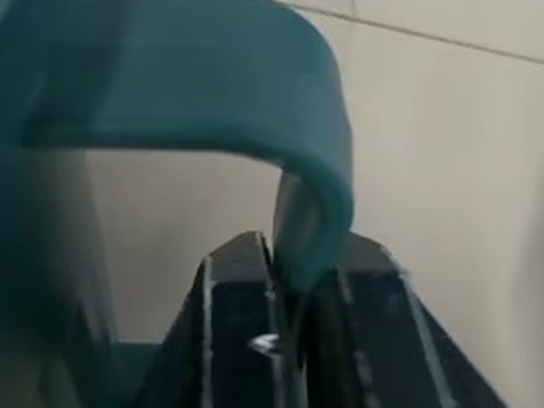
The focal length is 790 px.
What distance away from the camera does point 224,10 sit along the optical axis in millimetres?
74

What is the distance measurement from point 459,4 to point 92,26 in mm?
138

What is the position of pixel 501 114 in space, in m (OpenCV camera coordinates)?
(0.050, -0.020, 0.175)

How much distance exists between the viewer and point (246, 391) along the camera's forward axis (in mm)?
64

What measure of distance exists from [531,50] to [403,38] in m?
0.03

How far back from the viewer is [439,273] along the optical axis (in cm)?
15.2

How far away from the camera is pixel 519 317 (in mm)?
148

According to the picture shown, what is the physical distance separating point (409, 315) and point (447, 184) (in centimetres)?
9.5

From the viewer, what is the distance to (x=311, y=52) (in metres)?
0.08

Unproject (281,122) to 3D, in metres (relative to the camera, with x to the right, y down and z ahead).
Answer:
(0.001, -0.007, 0.067)

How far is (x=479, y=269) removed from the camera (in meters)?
0.15

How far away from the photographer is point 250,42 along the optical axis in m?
0.07

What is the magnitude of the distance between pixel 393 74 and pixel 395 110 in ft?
0.03

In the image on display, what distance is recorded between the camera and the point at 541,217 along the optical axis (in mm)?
162

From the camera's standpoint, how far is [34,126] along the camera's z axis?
0.212ft

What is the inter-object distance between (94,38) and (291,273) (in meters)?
0.03

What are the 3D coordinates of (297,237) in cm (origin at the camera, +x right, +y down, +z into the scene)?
(0.2, 0.3, 7.7)
